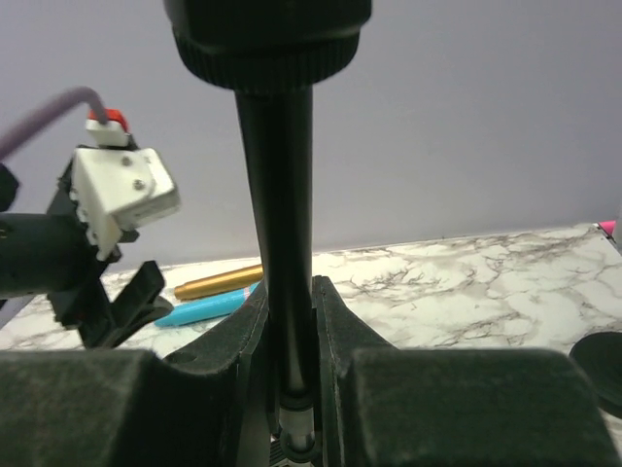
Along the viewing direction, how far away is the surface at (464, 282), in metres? Approximately 0.585 metres
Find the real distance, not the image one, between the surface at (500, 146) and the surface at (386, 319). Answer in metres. Approximately 0.323 metres
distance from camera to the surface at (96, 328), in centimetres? Approximately 28.3 centimetres
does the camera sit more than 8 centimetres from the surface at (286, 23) No
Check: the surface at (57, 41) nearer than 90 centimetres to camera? Yes
